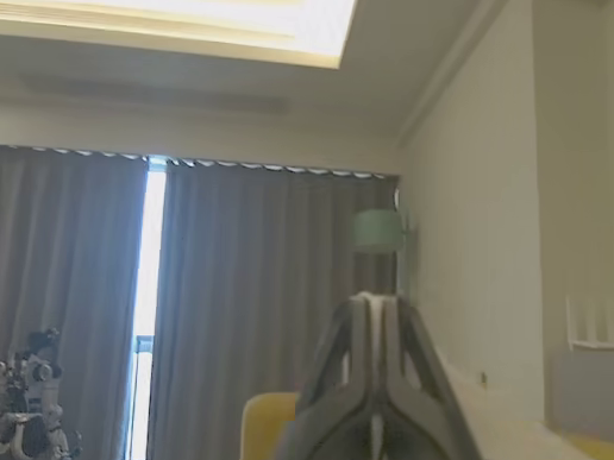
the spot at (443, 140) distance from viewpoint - 298 cm
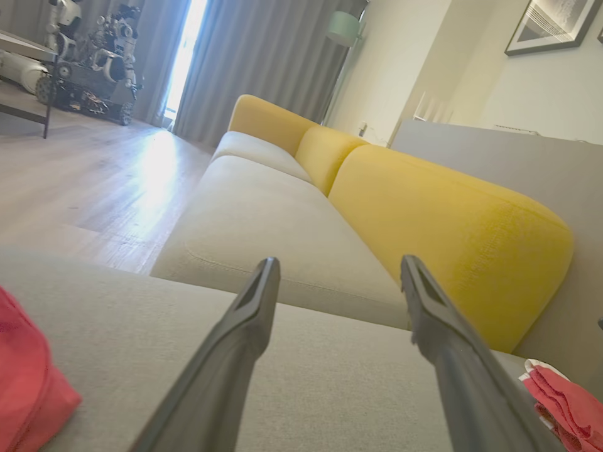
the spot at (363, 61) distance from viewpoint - 283 cm
